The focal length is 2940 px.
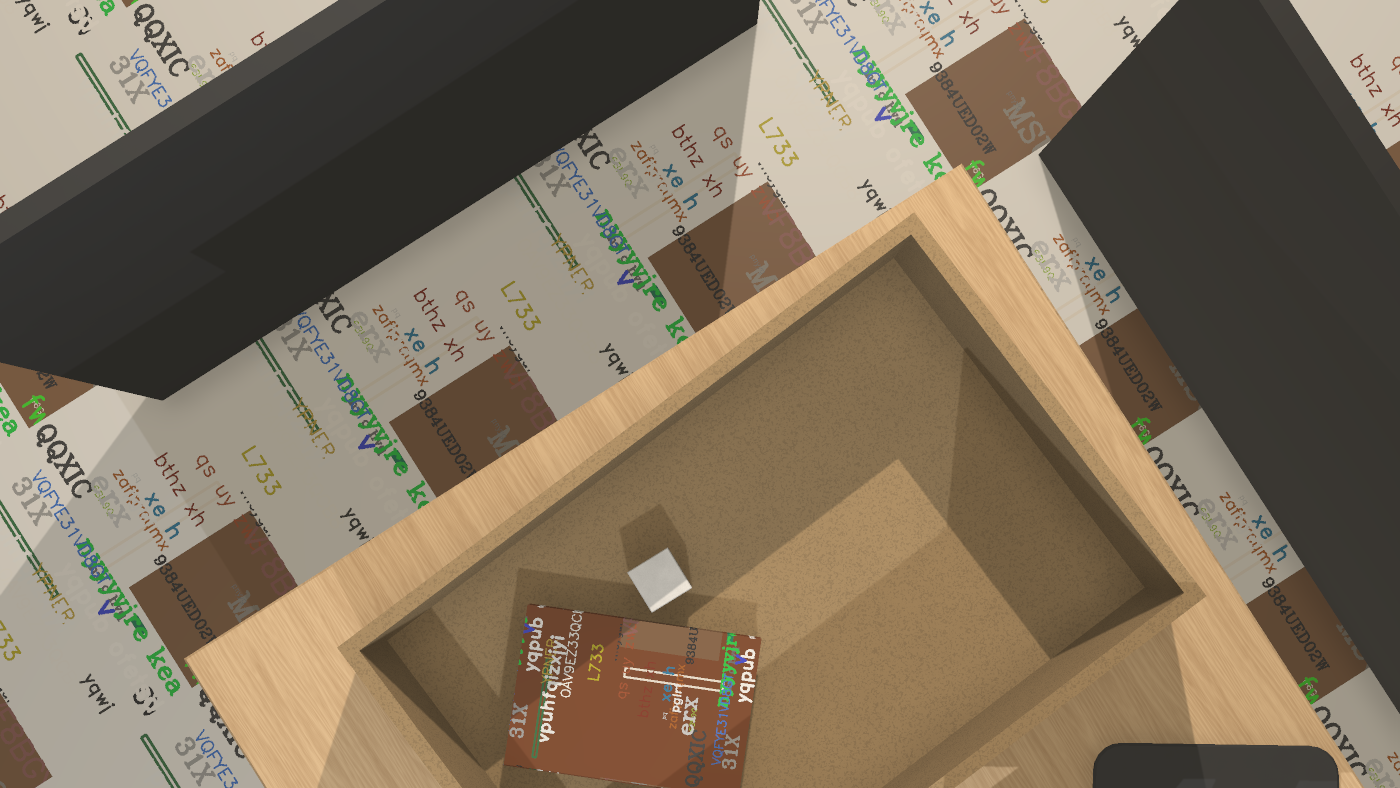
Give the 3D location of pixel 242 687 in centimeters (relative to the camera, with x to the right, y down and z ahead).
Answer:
(-41.2, 26.5, 265.3)

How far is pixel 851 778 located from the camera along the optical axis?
264.6cm

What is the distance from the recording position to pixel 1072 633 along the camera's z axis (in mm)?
2652

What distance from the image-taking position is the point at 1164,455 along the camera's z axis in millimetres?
3565

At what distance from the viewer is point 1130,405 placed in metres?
3.567

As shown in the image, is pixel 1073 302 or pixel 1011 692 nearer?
pixel 1011 692

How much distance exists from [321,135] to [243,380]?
0.973m

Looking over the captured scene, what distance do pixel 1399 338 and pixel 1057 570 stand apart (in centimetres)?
37.2

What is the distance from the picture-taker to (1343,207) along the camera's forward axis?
2433mm

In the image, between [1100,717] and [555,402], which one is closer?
[1100,717]

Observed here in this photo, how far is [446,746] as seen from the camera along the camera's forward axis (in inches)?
99.27

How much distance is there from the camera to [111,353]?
304.8 centimetres

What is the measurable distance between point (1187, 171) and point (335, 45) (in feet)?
3.092

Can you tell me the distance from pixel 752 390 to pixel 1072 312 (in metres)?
1.001

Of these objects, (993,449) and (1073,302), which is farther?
(1073,302)

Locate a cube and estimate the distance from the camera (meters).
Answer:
(659, 579), 2.612 meters

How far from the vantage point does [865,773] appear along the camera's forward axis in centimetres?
264.6

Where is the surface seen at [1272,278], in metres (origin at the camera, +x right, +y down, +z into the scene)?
(0.549, -0.111, 2.820)
